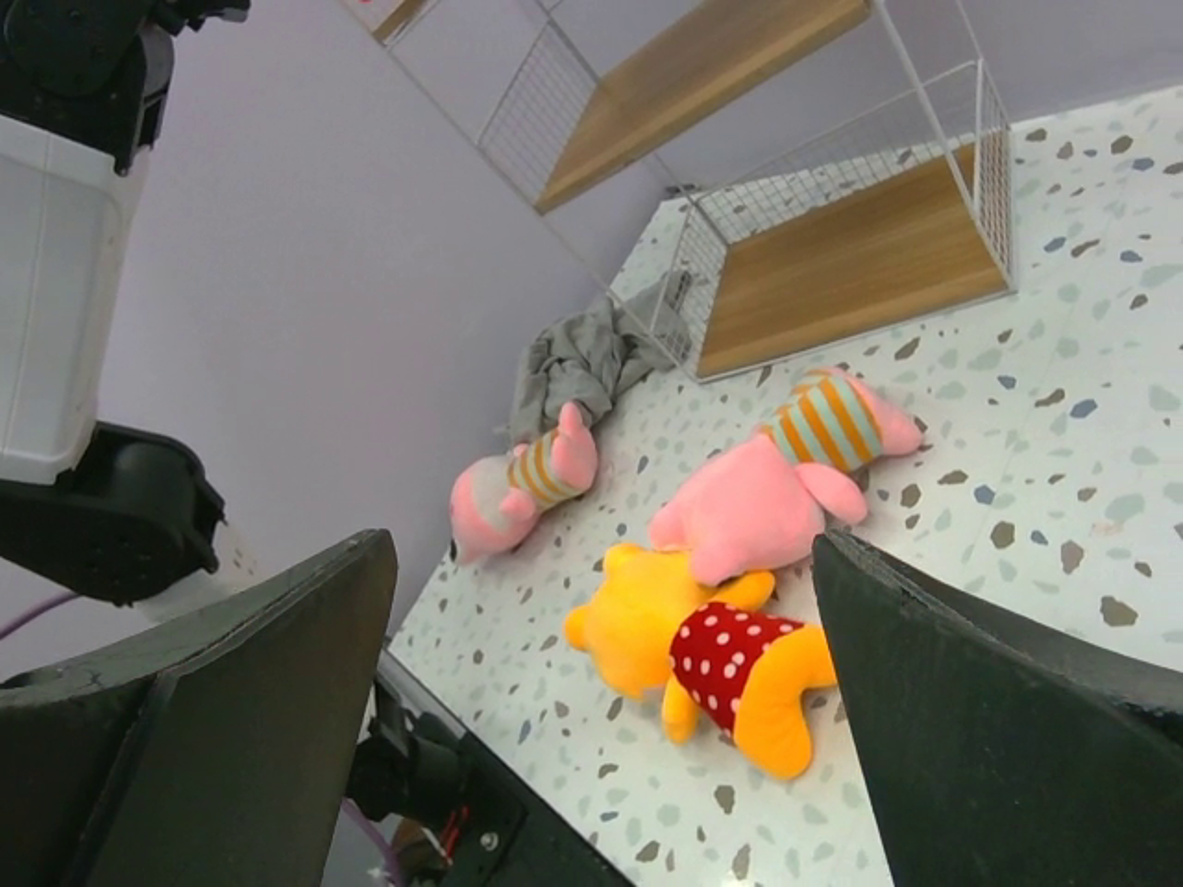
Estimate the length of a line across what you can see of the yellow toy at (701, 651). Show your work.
Real span ≈ 11.0 cm
Opposite edges: (670, 738), (725, 585)
Apparent span = √((725 − 670)² + (738 − 585)²) = 163 px
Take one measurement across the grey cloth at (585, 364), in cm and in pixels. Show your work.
Real span ≈ 25.8 cm
Opposite edges: (510, 421), (688, 288)
Apparent span = √((688 − 510)² + (421 − 288)²) = 222 px
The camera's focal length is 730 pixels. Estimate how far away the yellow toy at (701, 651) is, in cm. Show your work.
Distance from the camera = focal length × real span ÷ apparent span = 730 × 11.0 ÷ 163 = 49.3 cm
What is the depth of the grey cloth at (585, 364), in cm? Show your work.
Distance from the camera = focal length × real span ÷ apparent span = 730 × 25.8 ÷ 222 = 84.8 cm
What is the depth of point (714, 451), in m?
0.671
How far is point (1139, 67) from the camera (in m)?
0.569
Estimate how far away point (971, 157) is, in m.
0.635
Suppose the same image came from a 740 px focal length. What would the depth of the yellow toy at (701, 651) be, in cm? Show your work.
Distance from the camera = focal length × real span ÷ apparent span = 740 × 11.0 ÷ 163 = 49.9 cm
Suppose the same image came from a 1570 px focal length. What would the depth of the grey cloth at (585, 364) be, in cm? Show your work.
Distance from the camera = focal length × real span ÷ apparent span = 1570 × 25.8 ÷ 222 = 182.5 cm
